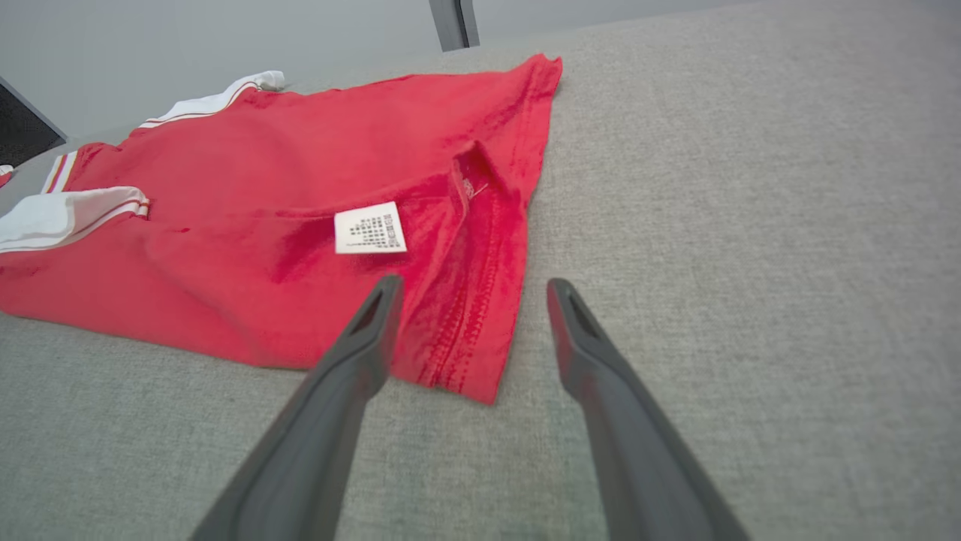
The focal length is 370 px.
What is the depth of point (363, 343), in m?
0.08
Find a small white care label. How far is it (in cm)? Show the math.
Location: (369, 234)
Edge pixels: (335, 230), (400, 226)
Apparent span = sqrt((400 - 335)**2 + (230 - 226)**2) = 65 px
Physical span ~ 2.9 cm
Distance = focal length * physical span / apparent span = 370 * 2.9 / 65 = 16.5 cm
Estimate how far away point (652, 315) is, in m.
0.13
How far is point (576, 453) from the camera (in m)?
0.12
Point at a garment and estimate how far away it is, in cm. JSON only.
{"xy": [198, 267], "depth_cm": 18.1}
